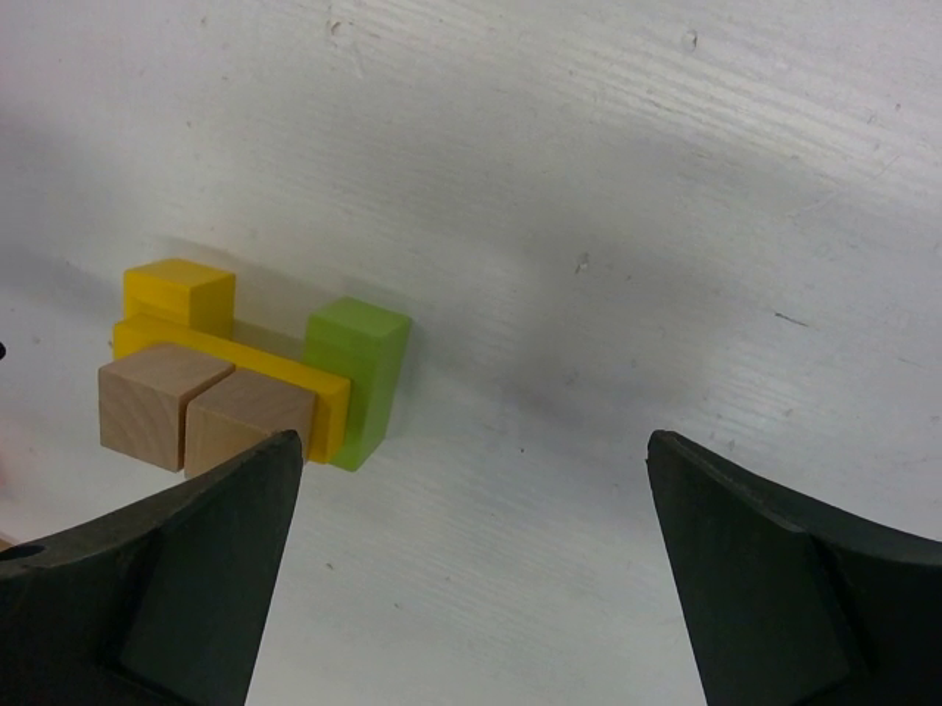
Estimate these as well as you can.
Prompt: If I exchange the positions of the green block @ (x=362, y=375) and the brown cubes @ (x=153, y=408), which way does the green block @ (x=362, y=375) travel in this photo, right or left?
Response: left

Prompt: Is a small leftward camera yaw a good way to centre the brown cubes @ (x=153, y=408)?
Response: yes

